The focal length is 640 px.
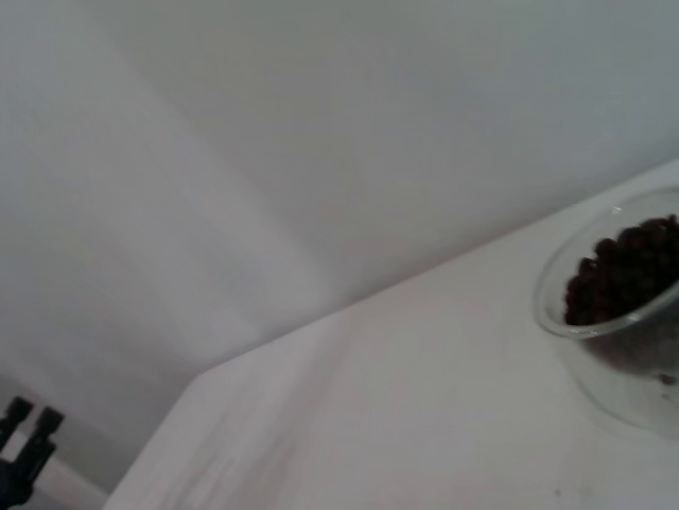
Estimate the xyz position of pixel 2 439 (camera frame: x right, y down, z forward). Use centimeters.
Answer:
(-35.9, 19.1, 67.7)

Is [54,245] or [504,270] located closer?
[504,270]

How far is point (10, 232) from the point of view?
0.890 m

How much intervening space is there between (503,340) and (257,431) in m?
0.322

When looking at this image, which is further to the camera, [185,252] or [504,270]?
[185,252]

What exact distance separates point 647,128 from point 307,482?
37.8 cm

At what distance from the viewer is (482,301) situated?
515mm

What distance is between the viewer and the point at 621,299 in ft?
0.960

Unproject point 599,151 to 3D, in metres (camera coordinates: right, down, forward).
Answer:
(0.198, -0.082, 0.508)

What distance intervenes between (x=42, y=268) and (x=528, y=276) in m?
0.722

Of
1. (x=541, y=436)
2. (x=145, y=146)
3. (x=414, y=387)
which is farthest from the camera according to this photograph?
(x=145, y=146)

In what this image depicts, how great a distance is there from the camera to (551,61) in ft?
1.554

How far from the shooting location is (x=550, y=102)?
19.54 inches

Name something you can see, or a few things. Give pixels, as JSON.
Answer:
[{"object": "glass", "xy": [621, 362]}]

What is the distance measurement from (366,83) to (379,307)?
9.13 inches

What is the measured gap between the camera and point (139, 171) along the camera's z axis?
71.8cm

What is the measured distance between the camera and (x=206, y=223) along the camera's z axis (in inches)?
29.23

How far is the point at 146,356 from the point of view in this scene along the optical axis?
101.3cm
